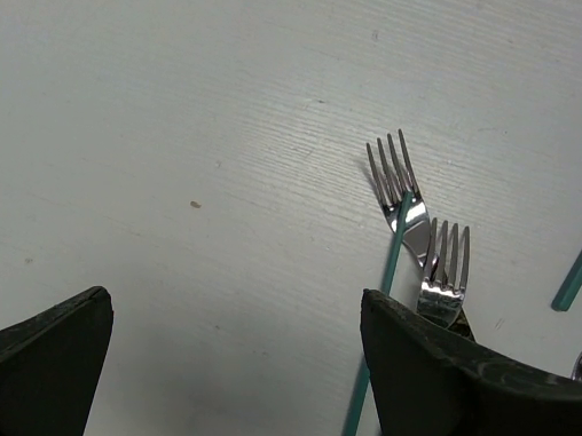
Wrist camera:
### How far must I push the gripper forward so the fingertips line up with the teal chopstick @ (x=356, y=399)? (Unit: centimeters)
about 2.2 centimeters

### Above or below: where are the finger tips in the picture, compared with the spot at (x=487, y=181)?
below

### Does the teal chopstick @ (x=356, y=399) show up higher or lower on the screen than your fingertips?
lower

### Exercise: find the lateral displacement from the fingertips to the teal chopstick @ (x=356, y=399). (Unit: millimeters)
71 millimeters to the right

